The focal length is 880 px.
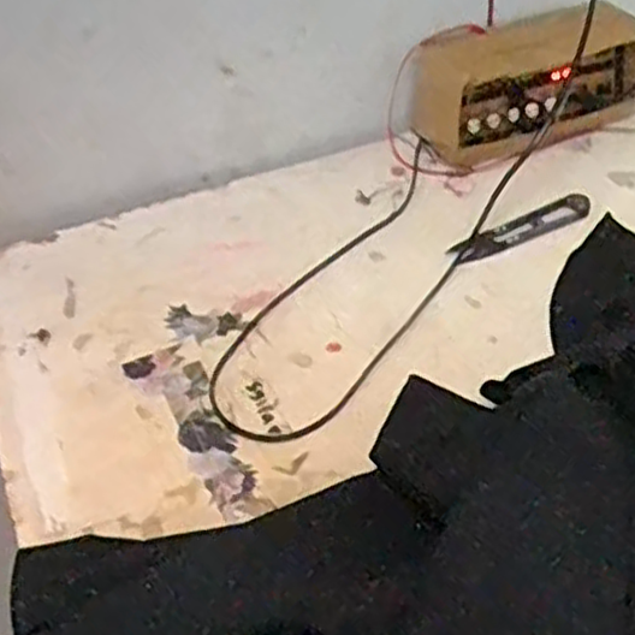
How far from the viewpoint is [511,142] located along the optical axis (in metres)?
0.698

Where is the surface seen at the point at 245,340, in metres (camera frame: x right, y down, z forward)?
(-0.045, 0.015, 0.561)

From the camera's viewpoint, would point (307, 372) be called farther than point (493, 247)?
No

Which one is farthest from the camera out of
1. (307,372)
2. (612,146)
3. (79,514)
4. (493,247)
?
(612,146)

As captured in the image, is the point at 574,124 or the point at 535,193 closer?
the point at 535,193

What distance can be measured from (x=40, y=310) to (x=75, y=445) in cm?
12.1

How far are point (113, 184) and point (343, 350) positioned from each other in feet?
0.837

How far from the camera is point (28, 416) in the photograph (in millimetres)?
542

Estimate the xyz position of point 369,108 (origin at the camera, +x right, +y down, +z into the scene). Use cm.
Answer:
(4.3, -17.2, 73.0)

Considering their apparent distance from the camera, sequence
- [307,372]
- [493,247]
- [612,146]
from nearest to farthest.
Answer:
[307,372] < [493,247] < [612,146]

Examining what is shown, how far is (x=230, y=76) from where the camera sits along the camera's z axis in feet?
2.167

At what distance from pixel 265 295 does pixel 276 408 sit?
0.327 feet

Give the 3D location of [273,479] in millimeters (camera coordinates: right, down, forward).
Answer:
(-24, 88, 486)

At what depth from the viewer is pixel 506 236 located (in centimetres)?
62.1

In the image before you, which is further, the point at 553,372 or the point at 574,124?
the point at 574,124

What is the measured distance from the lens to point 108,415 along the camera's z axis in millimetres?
530

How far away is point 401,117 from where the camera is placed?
2.367 feet

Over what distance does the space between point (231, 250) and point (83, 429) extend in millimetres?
178

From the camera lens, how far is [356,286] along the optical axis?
1.952 ft

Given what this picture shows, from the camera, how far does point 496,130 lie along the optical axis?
695 millimetres

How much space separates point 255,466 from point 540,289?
0.735ft

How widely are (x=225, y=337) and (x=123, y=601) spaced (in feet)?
0.629

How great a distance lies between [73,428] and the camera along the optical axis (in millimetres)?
526
